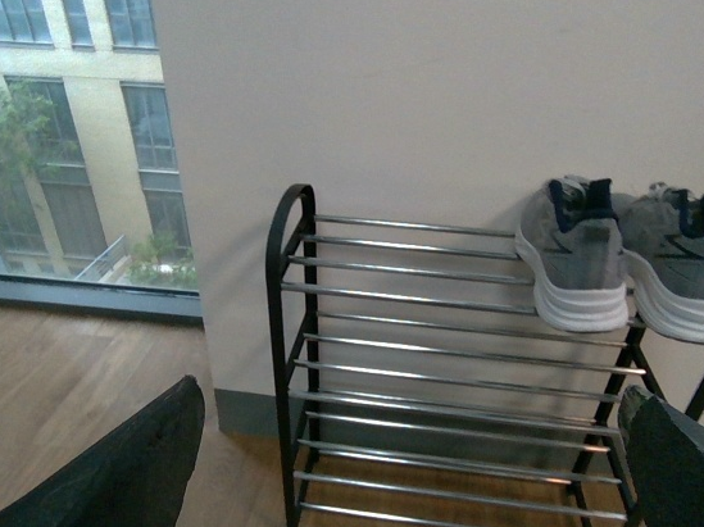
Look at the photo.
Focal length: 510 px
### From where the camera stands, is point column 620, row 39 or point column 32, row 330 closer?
Point column 620, row 39.

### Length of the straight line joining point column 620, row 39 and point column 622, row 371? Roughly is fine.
39 centimeters.

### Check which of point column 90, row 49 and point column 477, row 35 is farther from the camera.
Point column 90, row 49.

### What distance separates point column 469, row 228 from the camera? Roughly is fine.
61 centimeters.

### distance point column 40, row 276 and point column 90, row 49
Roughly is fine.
69 centimeters.

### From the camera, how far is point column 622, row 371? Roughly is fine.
63 centimeters.

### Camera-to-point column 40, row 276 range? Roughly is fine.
145 centimeters.

